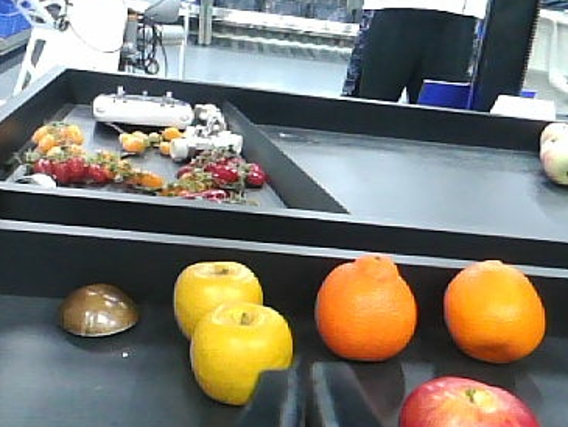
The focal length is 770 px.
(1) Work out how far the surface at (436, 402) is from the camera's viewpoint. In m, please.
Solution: approximately 0.513 m
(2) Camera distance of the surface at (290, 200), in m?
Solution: approximately 1.137 m
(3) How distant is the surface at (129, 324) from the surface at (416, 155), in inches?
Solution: approximately 34.6 in
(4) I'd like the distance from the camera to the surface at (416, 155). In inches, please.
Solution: approximately 57.7 in
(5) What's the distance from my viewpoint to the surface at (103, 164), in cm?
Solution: approximately 111.6 cm
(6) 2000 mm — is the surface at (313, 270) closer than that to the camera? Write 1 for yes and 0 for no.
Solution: 1
